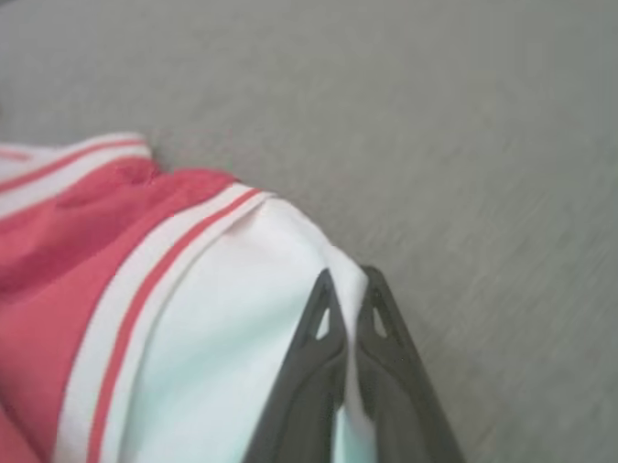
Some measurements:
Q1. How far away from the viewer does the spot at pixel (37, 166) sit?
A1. ~17.0cm

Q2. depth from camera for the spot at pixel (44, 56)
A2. ~23.4cm

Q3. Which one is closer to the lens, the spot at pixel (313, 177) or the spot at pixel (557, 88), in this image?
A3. the spot at pixel (313, 177)

